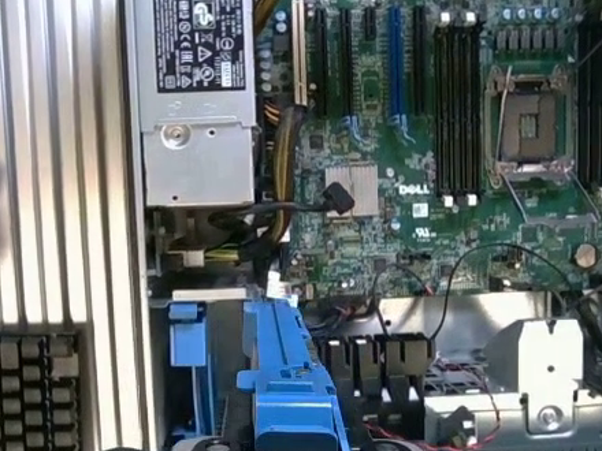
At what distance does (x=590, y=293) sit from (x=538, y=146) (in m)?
0.13

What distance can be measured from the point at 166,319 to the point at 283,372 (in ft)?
0.68

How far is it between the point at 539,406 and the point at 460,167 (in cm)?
20.3

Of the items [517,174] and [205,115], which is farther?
[517,174]

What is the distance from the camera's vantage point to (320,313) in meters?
0.47

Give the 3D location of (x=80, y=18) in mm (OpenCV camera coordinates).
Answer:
(-193, -181, 462)

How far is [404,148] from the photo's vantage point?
479 millimetres

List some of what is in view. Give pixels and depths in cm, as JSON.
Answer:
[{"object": "keyboard", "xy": [8, 406], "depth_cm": 42.6}]

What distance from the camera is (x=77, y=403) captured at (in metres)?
0.45

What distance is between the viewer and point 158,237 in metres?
0.33

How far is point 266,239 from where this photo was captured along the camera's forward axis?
0.39 meters

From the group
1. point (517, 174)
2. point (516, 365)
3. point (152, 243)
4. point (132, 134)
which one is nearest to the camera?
point (132, 134)

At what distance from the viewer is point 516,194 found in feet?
1.61

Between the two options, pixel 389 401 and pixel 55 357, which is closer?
pixel 389 401

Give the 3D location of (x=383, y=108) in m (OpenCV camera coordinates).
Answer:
(0.070, -0.099, 0.476)

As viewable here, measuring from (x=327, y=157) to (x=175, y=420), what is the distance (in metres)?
0.25

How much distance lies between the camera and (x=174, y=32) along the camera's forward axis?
12.05 inches

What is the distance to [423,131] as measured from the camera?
1.577ft
